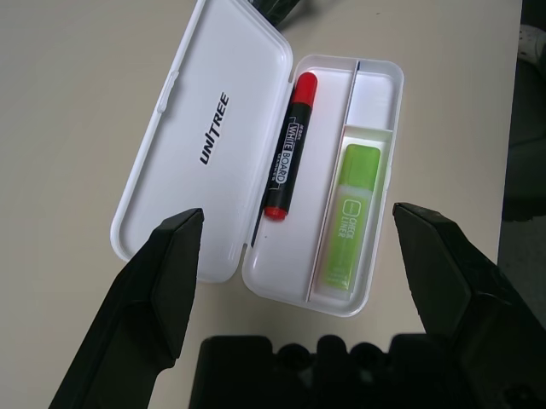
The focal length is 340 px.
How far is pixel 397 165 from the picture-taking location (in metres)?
0.255

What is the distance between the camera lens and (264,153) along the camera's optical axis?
0.838 feet

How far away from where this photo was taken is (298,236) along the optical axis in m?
0.243

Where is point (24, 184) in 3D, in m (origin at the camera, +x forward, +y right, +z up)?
(0.291, -0.221, 0.019)

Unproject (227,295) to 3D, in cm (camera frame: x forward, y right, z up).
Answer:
(23.8, -3.3, -6.3)

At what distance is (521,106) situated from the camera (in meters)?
1.124

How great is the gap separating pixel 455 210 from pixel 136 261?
22.6 centimetres

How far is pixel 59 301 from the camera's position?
254 mm

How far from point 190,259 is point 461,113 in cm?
25.0

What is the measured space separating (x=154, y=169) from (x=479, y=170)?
0.747 feet

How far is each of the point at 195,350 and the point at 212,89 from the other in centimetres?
18.0

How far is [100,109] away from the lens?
306 millimetres

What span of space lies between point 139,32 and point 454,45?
29.3cm

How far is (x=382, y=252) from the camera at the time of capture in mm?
236

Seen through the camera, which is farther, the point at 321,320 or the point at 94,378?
the point at 321,320

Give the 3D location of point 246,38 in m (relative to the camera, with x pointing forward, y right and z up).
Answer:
(0.249, -0.020, 0.126)

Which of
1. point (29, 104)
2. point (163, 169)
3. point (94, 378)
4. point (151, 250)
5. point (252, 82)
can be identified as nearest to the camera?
point (94, 378)

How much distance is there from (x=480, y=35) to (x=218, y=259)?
28.5 centimetres

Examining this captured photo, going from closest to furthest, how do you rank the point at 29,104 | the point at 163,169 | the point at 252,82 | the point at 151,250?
the point at 151,250, the point at 163,169, the point at 252,82, the point at 29,104

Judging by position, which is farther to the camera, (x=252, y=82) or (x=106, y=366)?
(x=252, y=82)

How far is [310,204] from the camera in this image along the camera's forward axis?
250mm

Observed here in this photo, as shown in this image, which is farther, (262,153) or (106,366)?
(262,153)

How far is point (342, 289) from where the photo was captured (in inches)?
8.79
